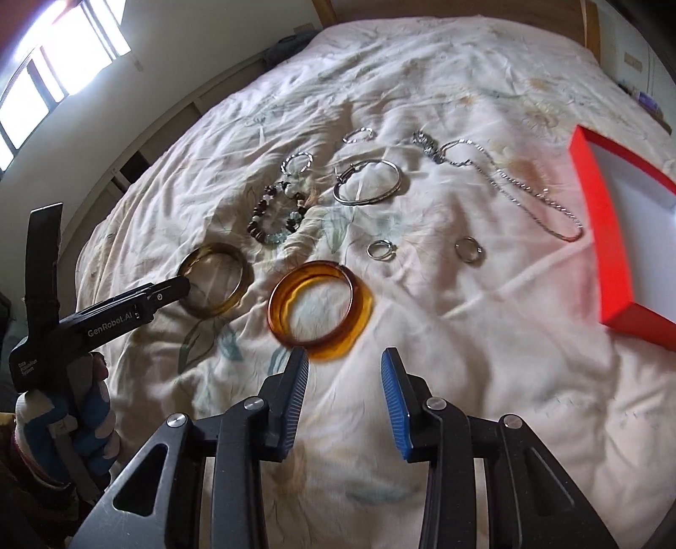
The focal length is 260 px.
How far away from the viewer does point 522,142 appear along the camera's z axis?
20.2 cm

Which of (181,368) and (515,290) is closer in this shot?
(515,290)

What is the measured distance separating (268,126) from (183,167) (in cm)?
20.5

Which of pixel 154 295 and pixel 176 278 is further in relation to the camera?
pixel 176 278

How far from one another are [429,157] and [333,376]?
0.23 m

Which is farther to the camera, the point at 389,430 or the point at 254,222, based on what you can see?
the point at 254,222

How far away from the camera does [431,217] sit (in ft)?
0.63

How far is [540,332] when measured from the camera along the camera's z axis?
13.3 centimetres

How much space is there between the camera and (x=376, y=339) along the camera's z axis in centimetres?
16.0

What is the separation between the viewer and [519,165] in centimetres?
19.3

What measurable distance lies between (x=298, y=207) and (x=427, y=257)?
0.14m

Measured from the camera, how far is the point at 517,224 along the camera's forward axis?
6.81 inches

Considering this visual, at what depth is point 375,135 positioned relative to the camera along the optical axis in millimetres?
279

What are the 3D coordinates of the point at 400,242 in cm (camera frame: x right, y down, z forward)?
(4.3, -3.4, 19.3)

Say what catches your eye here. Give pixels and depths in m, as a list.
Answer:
- quilt (444, 338): 0.150 m

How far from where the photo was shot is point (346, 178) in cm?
25.3

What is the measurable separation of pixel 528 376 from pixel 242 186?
317mm

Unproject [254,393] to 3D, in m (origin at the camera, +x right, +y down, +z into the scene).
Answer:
(-0.063, 0.074, 0.164)
